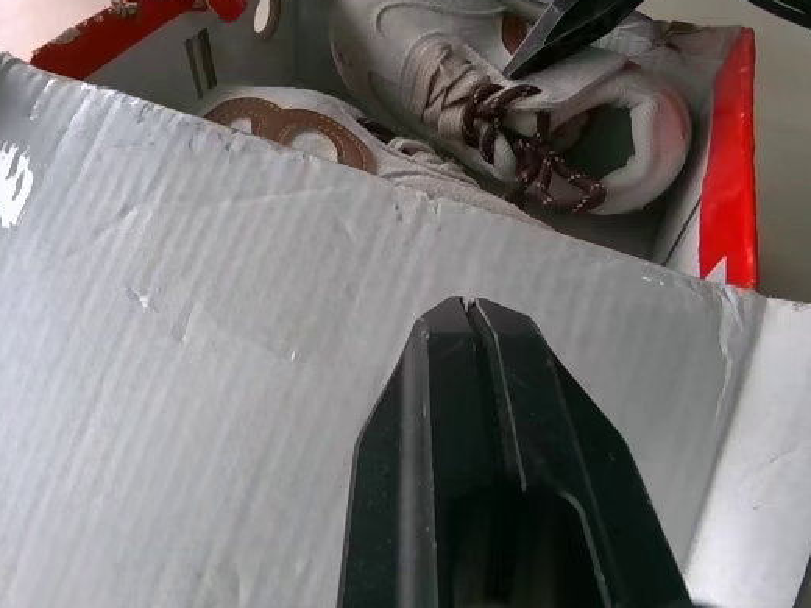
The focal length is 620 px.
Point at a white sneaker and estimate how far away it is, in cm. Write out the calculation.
Position in the image: (421, 42)
Edge pixels: (332, 16), (673, 177)
Span in pixels = √((673 − 332)² + (177 − 16)²) = 377 px
Actual span ≈ 13.8 cm
Depth = focal length × actual span ÷ span in pixels = 620 × 13.8 ÷ 377 = 22.7 cm
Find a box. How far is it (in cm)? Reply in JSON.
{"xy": [172, 303], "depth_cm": 12.1}
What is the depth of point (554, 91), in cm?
20.6
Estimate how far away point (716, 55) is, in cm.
20.7
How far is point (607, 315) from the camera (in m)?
0.116
